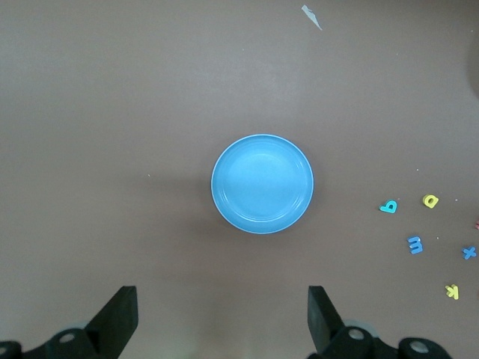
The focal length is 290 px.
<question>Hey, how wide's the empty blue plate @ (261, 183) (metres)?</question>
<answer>It's about 0.198 m across.</answer>
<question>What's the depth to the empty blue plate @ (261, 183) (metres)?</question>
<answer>Looks like 0.575 m.</answer>
